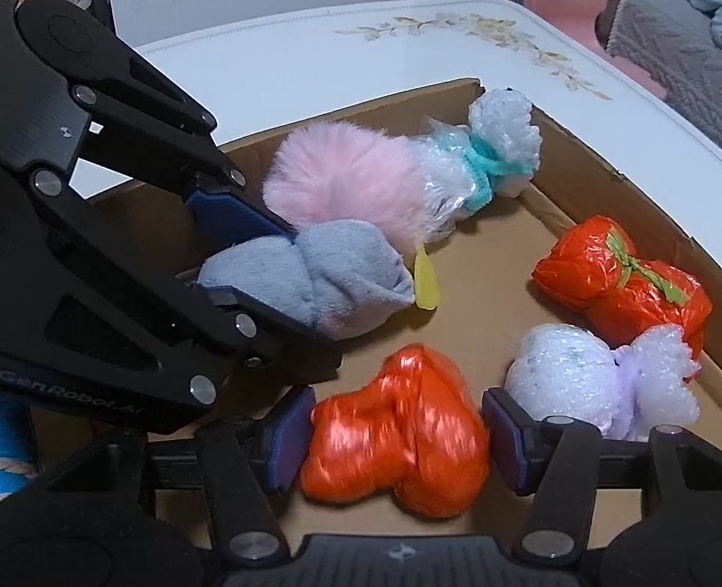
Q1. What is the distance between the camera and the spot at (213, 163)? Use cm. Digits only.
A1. 14.4

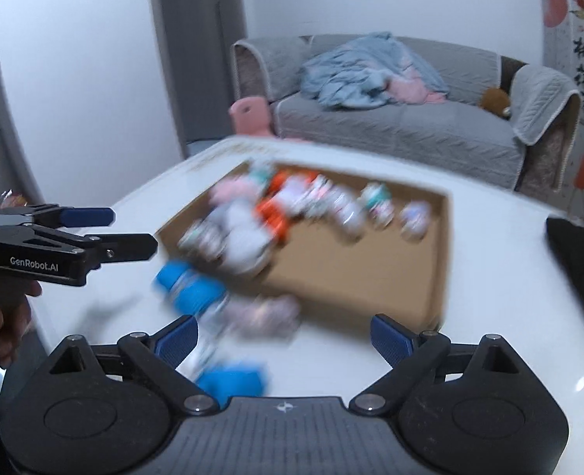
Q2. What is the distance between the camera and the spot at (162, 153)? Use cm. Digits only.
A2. 123.8

